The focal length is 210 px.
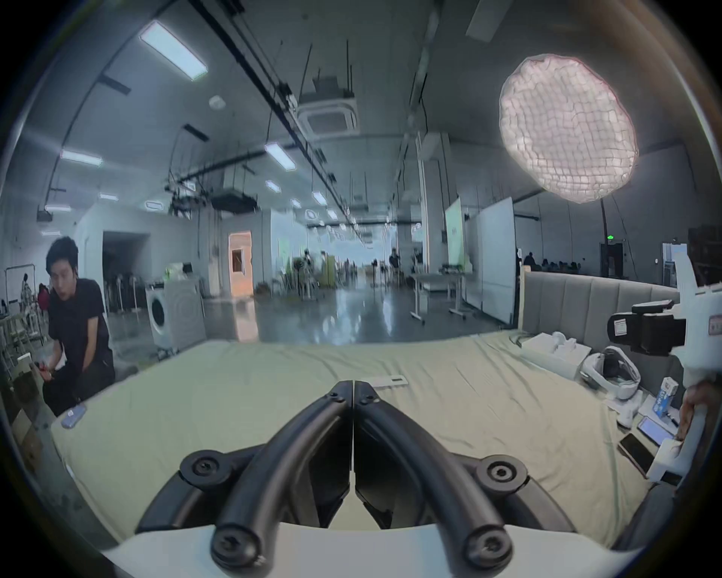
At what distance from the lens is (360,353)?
970 mm

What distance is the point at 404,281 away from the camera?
6.86 metres

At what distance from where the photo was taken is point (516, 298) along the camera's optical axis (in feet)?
7.93

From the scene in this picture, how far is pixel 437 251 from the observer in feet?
19.07

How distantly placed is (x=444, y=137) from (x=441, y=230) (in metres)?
3.15

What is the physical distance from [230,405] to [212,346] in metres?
0.67

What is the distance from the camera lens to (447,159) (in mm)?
5470

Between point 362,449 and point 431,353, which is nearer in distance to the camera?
point 362,449

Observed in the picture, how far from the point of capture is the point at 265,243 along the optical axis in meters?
6.65

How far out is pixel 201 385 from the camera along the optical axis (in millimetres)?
603

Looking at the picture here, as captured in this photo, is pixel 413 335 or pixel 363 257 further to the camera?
pixel 363 257

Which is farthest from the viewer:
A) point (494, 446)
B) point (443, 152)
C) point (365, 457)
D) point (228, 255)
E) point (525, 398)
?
point (228, 255)

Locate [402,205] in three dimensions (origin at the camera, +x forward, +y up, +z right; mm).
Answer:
(7011, 2960, 1462)

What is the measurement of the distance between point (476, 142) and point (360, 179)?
4.29 meters

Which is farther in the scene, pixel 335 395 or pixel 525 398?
pixel 525 398

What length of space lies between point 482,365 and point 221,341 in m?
1.39

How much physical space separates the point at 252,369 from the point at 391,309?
3.64 m

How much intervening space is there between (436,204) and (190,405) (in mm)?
6620

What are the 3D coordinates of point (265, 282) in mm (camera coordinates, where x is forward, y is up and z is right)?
(6681, 238, -3197)

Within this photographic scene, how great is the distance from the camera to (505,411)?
0.45 metres

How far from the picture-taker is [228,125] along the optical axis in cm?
336.6

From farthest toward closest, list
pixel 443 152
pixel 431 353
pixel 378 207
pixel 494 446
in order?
pixel 378 207
pixel 443 152
pixel 431 353
pixel 494 446

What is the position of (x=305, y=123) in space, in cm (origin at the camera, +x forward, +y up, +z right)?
(274.5, 273.4, -90.7)
